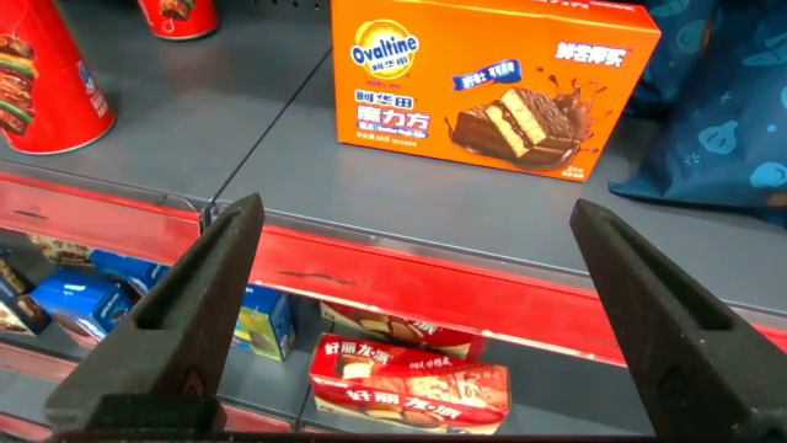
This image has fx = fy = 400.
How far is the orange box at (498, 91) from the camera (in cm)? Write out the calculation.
Physical size ~ 18.0 cm
Edge pixels: (335, 91), (632, 91)
Apparent size = 632 - 335 = 297 px
Distance from the camera = focal length * physical size / apparent size = 400 * 18.0 / 297 = 24.2 cm
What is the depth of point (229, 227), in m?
0.10
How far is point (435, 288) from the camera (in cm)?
24.0
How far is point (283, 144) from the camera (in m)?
0.30
